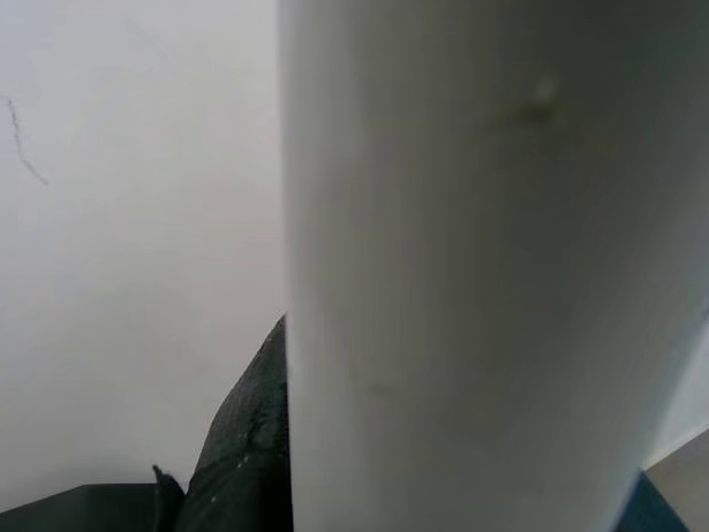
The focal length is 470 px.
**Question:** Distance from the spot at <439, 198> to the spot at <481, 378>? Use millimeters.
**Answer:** Approximately 43 millimeters

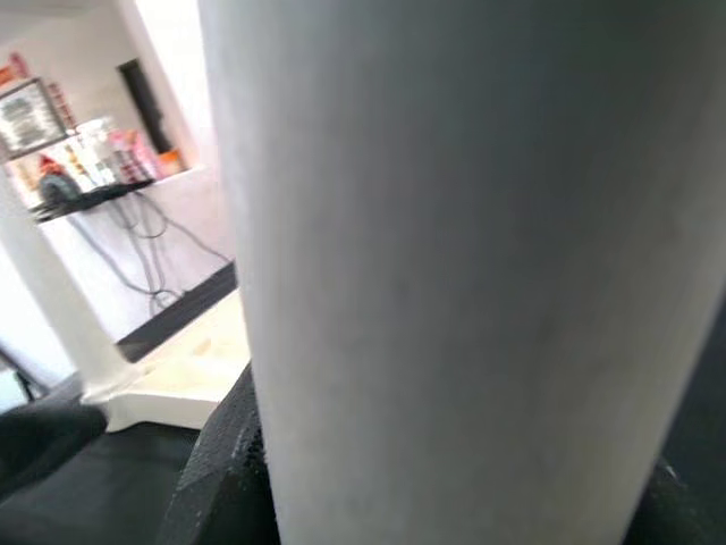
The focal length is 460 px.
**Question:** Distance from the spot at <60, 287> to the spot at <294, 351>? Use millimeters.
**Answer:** Approximately 432 millimeters

